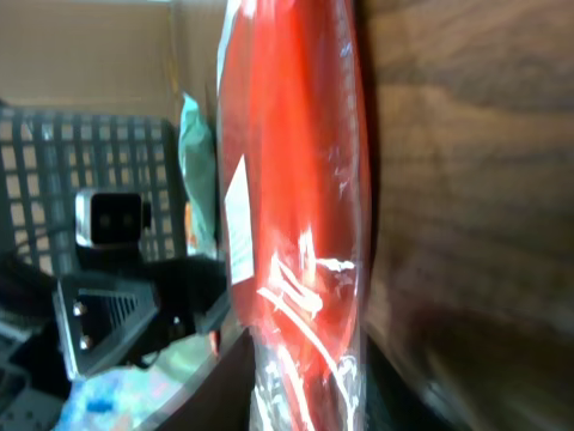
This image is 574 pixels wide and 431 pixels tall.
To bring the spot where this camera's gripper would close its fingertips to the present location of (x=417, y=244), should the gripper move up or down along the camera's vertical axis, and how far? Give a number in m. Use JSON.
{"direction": "up", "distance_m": 0.028}

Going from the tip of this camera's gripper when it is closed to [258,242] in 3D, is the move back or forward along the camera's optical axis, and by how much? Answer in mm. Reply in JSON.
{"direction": "forward", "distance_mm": 34}

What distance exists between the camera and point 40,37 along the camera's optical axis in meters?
0.85

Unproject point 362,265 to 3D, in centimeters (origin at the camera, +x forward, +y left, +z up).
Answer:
(9.7, -1.9, -1.2)

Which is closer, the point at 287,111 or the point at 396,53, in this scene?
the point at 396,53

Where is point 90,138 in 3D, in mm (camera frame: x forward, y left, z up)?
(531, 267, 105)

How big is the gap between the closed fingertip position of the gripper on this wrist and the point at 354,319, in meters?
0.02

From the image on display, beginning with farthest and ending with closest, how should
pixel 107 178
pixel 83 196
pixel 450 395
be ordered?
pixel 107 178
pixel 83 196
pixel 450 395

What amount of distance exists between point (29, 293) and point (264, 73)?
0.838 ft

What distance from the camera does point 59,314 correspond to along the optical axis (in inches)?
9.34

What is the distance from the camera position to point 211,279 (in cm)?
28.7

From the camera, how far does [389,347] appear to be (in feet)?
0.32

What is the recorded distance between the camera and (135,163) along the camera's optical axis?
21.63 inches

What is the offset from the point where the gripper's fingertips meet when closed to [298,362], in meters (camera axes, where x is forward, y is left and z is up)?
(0.008, -0.001, -0.004)

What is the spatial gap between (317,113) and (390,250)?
38mm

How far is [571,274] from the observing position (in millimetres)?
50

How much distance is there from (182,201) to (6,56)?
2.033 ft

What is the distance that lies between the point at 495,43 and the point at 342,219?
0.166ft

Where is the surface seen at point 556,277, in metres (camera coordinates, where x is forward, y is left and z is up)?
(0.052, -0.037, -0.008)

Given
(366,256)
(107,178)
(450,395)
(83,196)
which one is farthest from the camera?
(107,178)

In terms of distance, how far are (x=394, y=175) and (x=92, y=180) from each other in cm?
53.5

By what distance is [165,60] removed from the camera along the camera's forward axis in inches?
36.68

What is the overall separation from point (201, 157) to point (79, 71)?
2.303ft

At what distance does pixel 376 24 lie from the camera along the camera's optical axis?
87 mm

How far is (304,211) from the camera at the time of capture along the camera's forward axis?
4.03 inches

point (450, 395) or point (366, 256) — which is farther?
point (366, 256)
